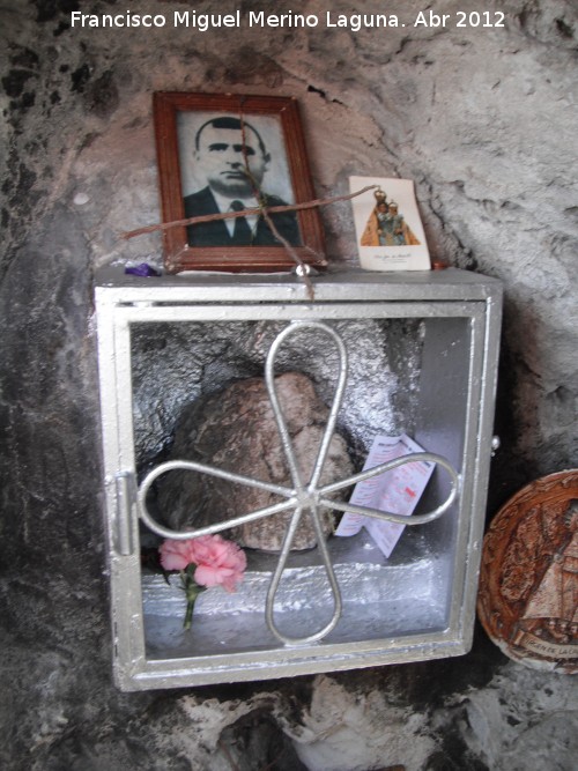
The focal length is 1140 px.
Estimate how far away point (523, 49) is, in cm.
93.2
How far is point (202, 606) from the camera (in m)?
1.024
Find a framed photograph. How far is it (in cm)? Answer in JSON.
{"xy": [234, 183], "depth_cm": 99.0}
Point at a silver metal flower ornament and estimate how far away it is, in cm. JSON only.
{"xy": [301, 488], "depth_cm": 94.3}
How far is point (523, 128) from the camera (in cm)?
95.6
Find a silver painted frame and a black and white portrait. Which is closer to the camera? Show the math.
Silver painted frame: at (289, 306), depth: about 89.7 cm
Black and white portrait: at (235, 178), depth: about 99.2 cm
Comparison: 89.7 < 99.2
Answer: silver painted frame
